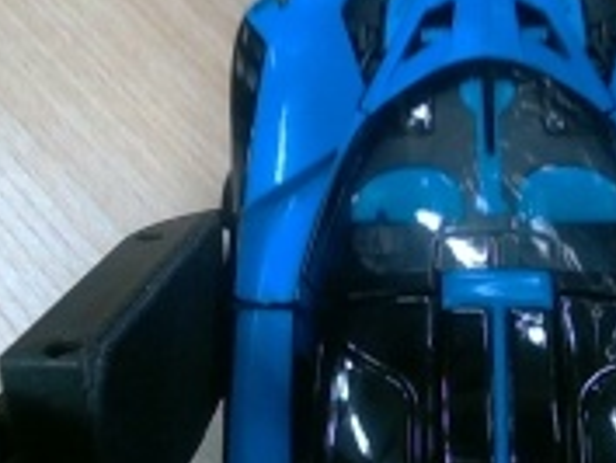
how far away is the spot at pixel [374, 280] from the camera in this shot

Roughly 0.080m.

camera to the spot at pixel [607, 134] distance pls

Roughly 0.081m.

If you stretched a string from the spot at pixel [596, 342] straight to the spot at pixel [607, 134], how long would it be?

Roughly 0.024m.

